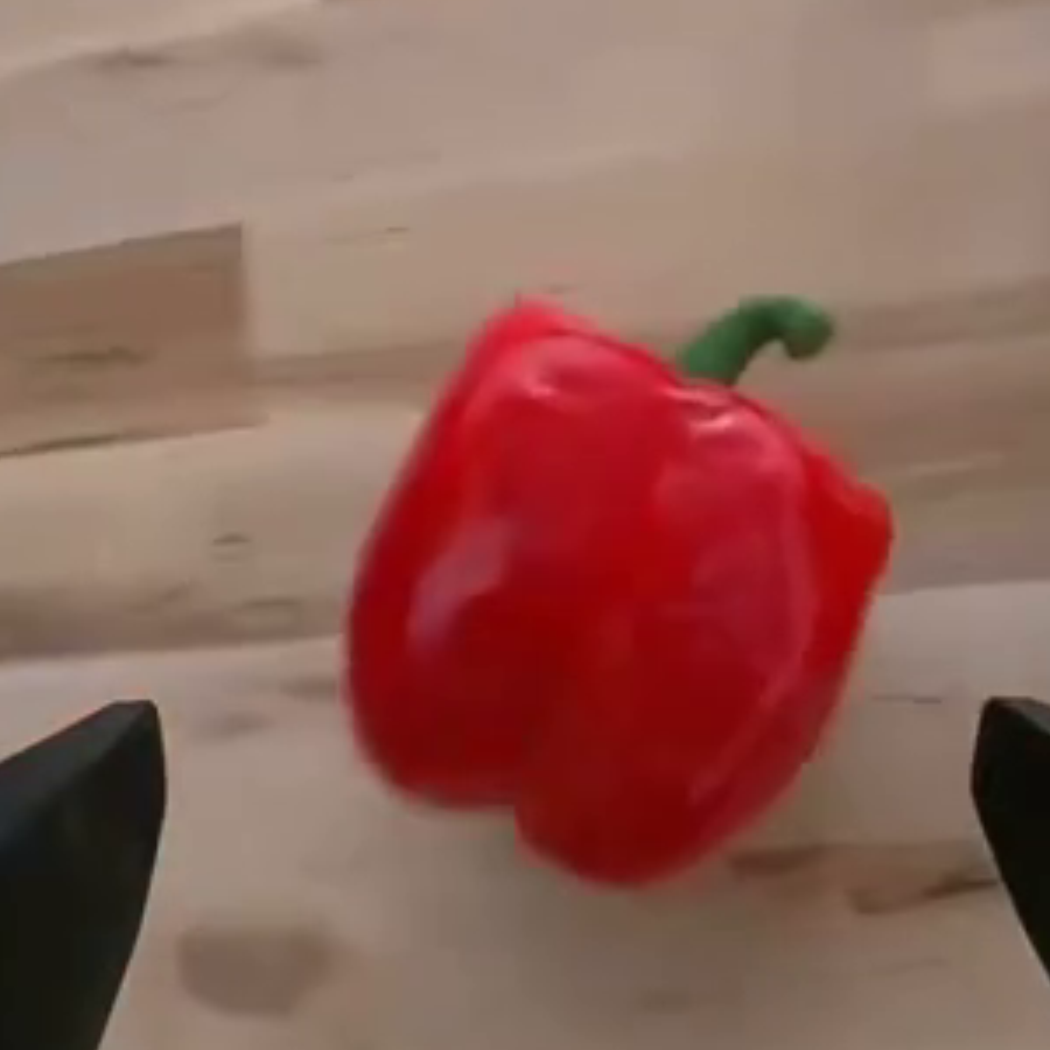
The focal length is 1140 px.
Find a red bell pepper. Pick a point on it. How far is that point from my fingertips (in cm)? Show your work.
Where the fingertips would meet: at (595, 750), depth ~ 10.9 cm
Red bell pepper: at (610, 589), depth ~ 16.1 cm
Forward = object depth - fingertip depth = 16.1 - 10.9 = 5.2 cm
Right of the fingertips ~ 0.7 cm
Down from the fingertips ~ -1.4 cm
Distance = sqrt(forward**2 + right**2 + down**2) = sqrt(5.2**2 + 0.7**2 + (-1.4)**2) = 5.4 cm
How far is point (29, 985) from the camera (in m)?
0.08
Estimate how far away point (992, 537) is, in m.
0.21
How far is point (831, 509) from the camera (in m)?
0.17
